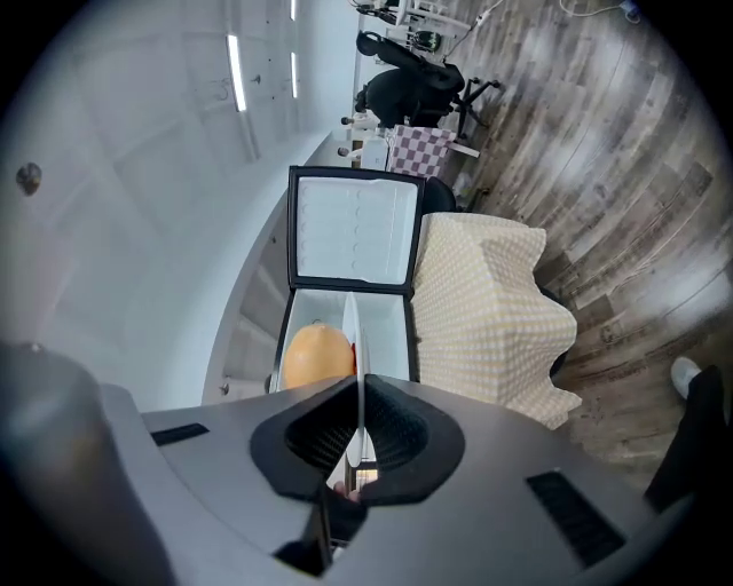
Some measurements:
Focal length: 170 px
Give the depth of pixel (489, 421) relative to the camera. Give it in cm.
4.9 cm.
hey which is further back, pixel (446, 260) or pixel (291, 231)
Pixel (291, 231).
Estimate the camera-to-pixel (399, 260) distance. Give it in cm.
58.0 cm.
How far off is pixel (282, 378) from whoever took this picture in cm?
49.9 cm.
